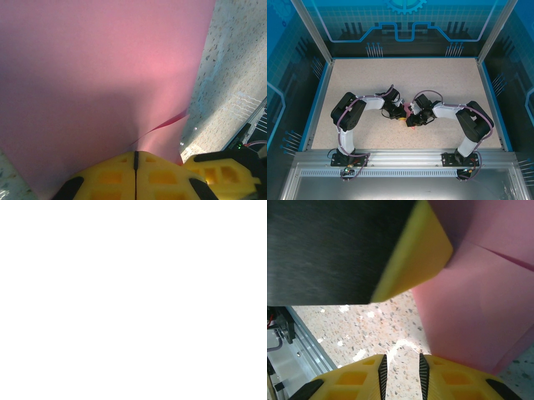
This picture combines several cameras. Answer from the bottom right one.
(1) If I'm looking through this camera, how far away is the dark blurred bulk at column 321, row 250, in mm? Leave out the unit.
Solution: 42
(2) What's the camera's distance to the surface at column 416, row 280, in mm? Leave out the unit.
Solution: 64
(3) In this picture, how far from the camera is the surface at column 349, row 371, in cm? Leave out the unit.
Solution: 7.0
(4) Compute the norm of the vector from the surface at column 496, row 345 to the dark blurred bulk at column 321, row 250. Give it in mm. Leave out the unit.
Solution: 79
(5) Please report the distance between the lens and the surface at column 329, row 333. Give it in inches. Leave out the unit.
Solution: 7.9
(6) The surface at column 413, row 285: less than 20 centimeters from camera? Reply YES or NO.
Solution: YES
